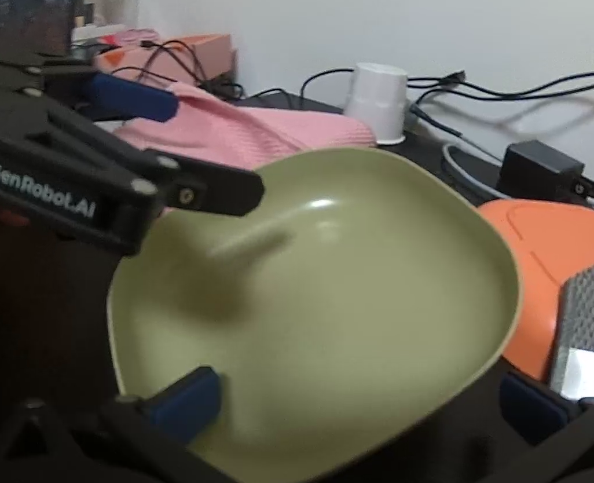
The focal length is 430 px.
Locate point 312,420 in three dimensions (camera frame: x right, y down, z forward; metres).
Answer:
(0.004, 0.055, 0.125)

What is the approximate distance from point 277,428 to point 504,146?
0.360m

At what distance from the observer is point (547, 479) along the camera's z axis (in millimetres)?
53

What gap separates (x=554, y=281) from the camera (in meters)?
0.173

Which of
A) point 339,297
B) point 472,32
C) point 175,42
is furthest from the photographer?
point 175,42

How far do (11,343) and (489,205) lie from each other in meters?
0.267

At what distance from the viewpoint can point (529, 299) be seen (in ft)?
0.554

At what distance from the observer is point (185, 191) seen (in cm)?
14.6

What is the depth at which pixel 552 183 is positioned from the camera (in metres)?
0.294

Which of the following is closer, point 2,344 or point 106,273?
point 2,344

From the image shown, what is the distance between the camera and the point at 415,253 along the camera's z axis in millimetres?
166

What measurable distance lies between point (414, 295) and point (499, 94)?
275 millimetres

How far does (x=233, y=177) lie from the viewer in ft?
0.527

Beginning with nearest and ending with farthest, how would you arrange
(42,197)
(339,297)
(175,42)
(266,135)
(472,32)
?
1. (42,197)
2. (339,297)
3. (266,135)
4. (472,32)
5. (175,42)

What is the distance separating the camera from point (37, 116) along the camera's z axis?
112 mm

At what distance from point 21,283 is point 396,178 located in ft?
0.684

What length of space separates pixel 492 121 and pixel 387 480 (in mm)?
363

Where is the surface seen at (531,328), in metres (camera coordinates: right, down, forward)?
(0.100, 0.036, 0.162)

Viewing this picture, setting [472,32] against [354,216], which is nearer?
[354,216]

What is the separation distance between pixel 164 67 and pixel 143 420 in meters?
0.539

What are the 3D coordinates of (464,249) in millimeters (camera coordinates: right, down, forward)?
(63, 3, 156)

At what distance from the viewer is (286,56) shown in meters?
0.554

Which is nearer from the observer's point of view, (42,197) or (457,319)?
(42,197)
